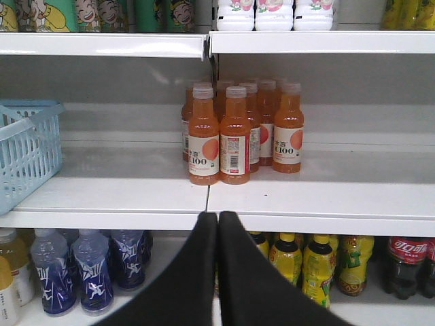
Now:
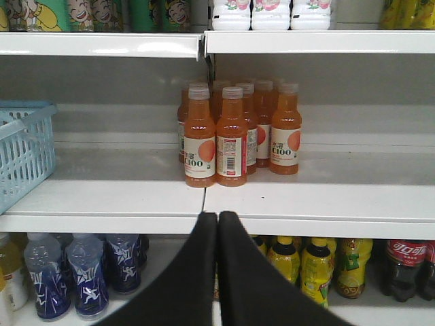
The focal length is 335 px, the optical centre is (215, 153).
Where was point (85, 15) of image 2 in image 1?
[92, 16]
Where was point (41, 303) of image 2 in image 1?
[47, 298]
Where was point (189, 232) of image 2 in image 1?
[191, 231]
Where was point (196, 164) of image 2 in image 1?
[200, 162]
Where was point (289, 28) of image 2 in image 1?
[292, 29]
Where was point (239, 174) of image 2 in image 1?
[242, 172]
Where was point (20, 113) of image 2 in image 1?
[28, 112]
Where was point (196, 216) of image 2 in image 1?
[198, 214]
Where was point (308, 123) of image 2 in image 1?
[310, 122]
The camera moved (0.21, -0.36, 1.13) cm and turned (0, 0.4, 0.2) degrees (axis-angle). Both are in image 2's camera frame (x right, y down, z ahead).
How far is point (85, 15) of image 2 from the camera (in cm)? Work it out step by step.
In image 1: (92, 16)
Lens distortion: small
With the camera's turn undone = (92, 16) rotated by (0, -0.4, -0.2) degrees = (89, 16)
Shift in x = 89 − 85 = 4 px, too small to triangulate
Estimated depth ≈ 58.0 cm
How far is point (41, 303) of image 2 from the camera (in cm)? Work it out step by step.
In image 1: (47, 298)
Lens distortion: small
With the camera's turn undone = (47, 298) rotated by (0, -0.4, -0.2) degrees = (45, 299)
Shift in x = 45 − 41 = 4 px, too small to triangulate
Estimated depth ≈ 71.8 cm
